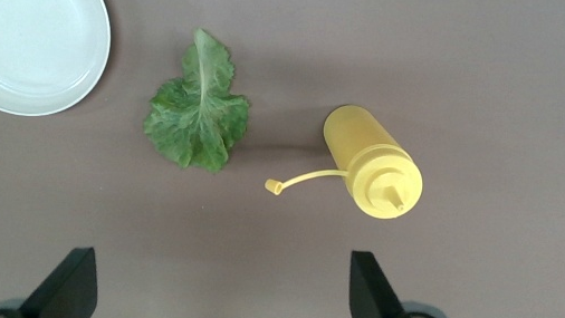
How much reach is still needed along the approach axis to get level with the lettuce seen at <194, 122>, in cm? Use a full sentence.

The along-axis distance from the fingertips to the lettuce seen at <194, 122> works out to 34.9 cm.

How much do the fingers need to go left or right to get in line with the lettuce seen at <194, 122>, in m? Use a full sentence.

The sideways correction needed to align the end effector with the lettuce seen at <194, 122> is 0.058 m left.

